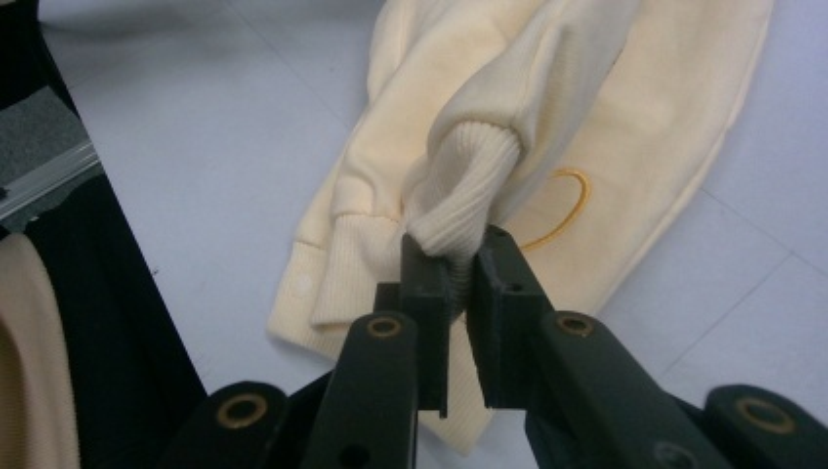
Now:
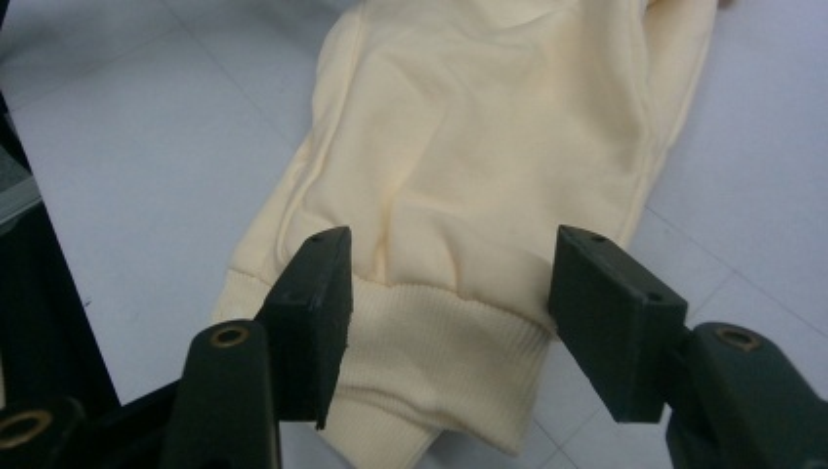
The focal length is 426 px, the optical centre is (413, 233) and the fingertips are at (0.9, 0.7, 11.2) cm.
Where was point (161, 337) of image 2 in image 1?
[227, 305]
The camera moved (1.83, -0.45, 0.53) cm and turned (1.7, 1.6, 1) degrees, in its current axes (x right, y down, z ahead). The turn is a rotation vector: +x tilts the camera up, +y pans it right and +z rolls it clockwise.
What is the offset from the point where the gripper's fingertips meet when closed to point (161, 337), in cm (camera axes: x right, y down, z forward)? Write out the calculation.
In image 1: (227, 305)
Lens distortion: small
Corrected for the turn = (227, 305) rotated by (-1.7, -1.6, -1) degrees = (213, 322)
Disparity in x = 213 − 161 = 52 px
Pixels from centre = 213 − 413 = -200 px
Depth = (focal length × move right − pixels from centre × move ahead) ÷ disparity = (426 × 1.83 − (-200) × 0.53) ÷ 52 = (779.58 − (-106)) ÷ 52 = 885.58 ÷ 52 = 17.0 cm
Right of the camera ≈ -10.2 cm
Down from the camera ≈ 4.2 cm
From the fingertips = (right, down, depth) − fingertips = (-10.2, 4.2, 17.0) − (0.9, 0.7, 11.2) = (-11.1, 3.5, 5.8) cm
Between the fingers? no
